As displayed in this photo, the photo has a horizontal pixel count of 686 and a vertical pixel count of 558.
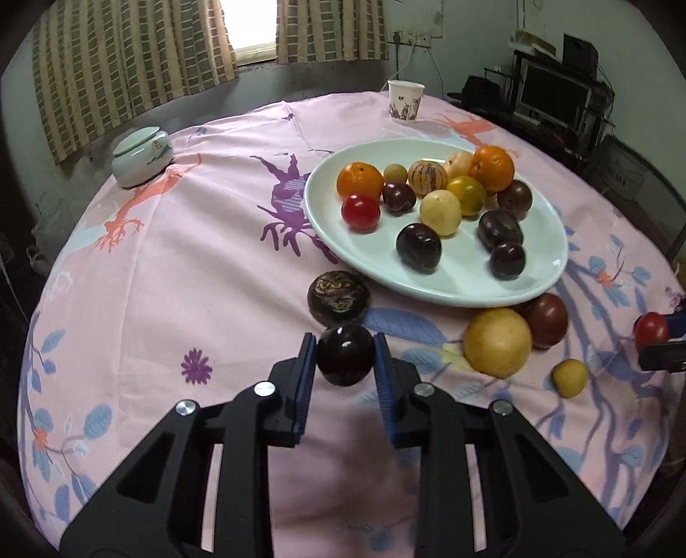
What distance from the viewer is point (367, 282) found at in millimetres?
192

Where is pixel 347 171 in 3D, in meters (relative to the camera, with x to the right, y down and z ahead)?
(0.005, -0.092, 0.228)

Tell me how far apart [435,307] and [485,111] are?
4.103ft

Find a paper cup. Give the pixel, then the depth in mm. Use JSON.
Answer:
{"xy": [405, 101], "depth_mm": 405}

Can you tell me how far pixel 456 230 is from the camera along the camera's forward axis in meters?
0.223

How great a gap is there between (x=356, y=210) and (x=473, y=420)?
17.2cm

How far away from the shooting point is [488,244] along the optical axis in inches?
7.68

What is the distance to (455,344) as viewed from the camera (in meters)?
0.158

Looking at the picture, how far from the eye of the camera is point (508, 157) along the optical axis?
0.662ft

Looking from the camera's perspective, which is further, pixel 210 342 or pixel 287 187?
pixel 287 187

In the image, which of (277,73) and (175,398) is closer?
(175,398)

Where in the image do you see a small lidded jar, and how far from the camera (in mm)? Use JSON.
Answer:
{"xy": [142, 156], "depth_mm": 332}

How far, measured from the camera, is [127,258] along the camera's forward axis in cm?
22.3

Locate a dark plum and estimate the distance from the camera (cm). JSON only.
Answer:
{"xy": [345, 361], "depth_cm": 10.6}

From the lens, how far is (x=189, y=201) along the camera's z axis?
0.934 ft

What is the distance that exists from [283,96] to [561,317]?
3.852 ft

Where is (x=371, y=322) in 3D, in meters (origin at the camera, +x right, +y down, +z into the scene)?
(0.018, 0.032, 0.168)

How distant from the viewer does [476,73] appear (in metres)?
1.023

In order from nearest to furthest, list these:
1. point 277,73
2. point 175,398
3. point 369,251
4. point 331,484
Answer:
point 331,484 → point 175,398 → point 369,251 → point 277,73

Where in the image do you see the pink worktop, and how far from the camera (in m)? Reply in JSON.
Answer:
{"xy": [180, 266], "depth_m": 0.211}

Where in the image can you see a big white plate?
(545, 275)

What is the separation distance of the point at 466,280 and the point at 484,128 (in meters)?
0.421
